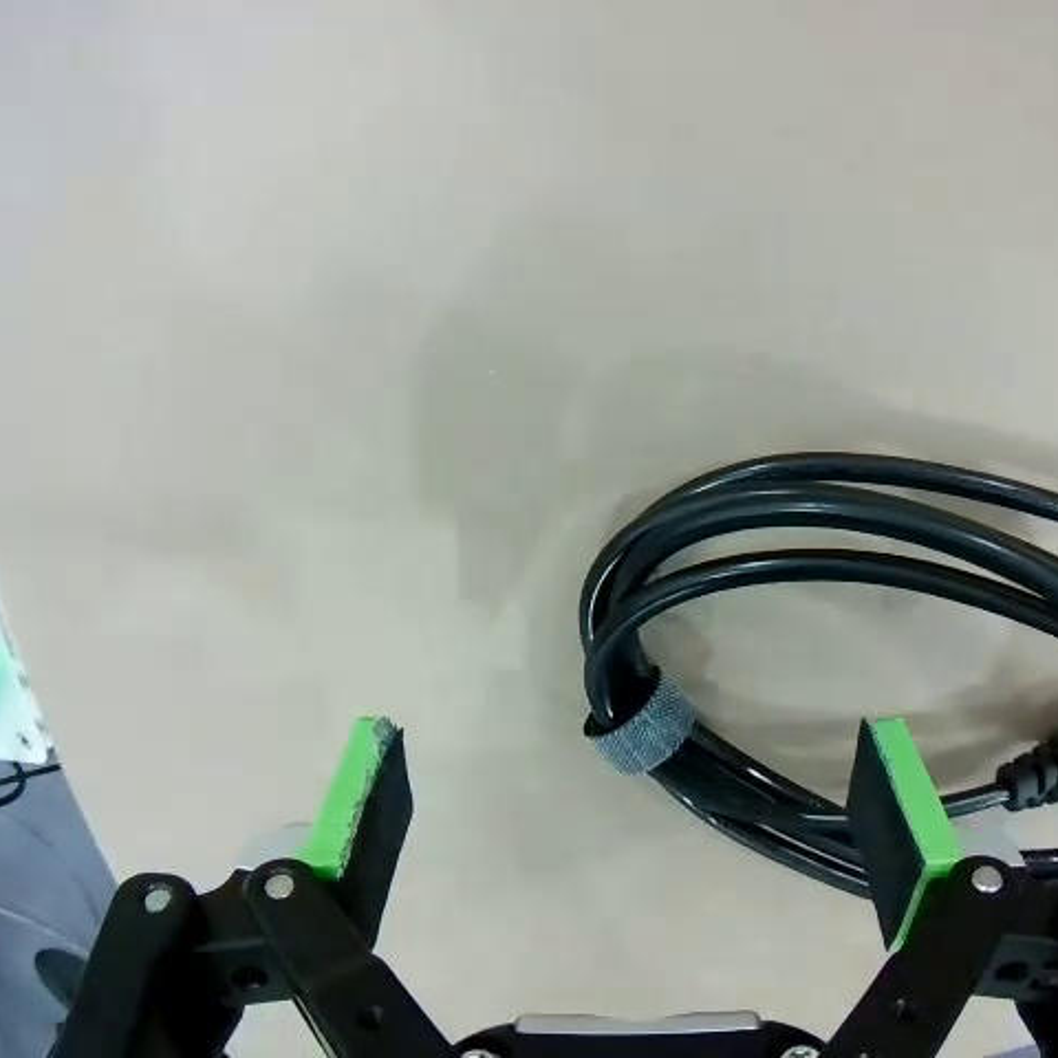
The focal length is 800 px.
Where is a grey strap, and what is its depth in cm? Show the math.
Location: (640, 724)
Edges: (610, 763), (688, 699)
Span in the image = sqrt((688 - 610)^2 + (763 - 699)^2) = 101 px
Actual span: about 2.1 cm
Depth = focal length * actual span / span in the image = 800 * 2.1 / 101 = 16.6 cm
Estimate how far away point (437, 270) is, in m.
0.152
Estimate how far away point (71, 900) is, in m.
1.497
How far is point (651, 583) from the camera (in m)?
0.161
